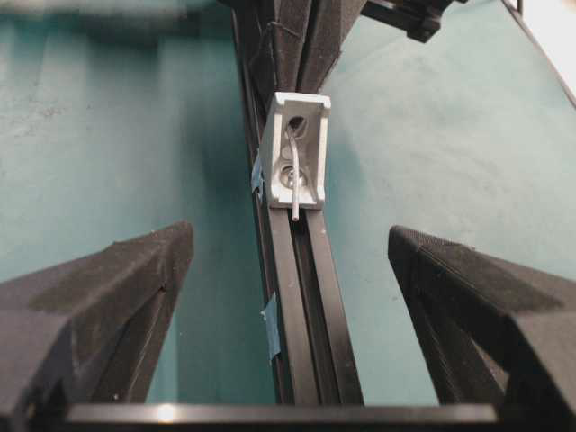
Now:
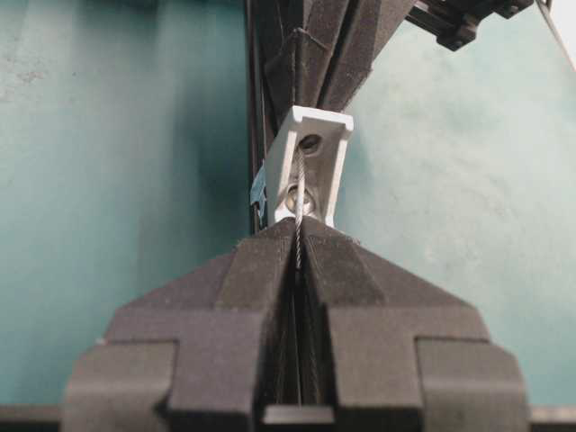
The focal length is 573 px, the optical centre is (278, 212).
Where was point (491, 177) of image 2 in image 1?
[479, 161]
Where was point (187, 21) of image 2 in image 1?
[184, 55]
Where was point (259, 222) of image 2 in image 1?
[260, 203]
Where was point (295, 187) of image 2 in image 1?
[289, 167]
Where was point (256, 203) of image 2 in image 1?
[257, 189]
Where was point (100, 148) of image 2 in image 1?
[116, 165]
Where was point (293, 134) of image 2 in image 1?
[279, 117]
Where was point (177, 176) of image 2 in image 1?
[186, 183]
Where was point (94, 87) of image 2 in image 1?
[107, 116]
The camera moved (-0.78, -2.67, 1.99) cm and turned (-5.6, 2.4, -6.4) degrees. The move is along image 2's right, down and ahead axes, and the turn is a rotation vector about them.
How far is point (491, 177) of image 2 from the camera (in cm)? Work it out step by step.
Same point in image 1: (479, 161)
Lens distortion: small
Without the rotation = (479, 161) rotated by (5.6, -2.4, 6.4) degrees = (462, 127)
Disparity in y = 127 - 177 = -50 px
Pixels from centre = 127 - 212 = -85 px
Depth = (focal length * move down - pixels from centre * move ahead) / disparity = (573 * (-2.67) - (-85) * 1.99) / (-50) = (-1529.91 - (-169.15)) / (-50) = -1360.76 / (-50) = 27.2 cm
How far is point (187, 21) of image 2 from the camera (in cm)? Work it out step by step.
Same point in image 1: (184, 55)
Lens distortion: small
Without the rotation = (184, 55) rotated by (5.6, -2.4, 6.4) degrees = (178, -20)
Disparity in y = -20 - 21 = -41 px
Pixels from centre = -20 - 212 = -232 px
Depth = (focal length * move down - pixels from centre * move ahead) / disparity = (573 * (-2.67) - (-232) * 1.99) / (-41) = (-1529.91 - (-461.68)) / (-41) = -1068.23 / (-41) = 26.1 cm
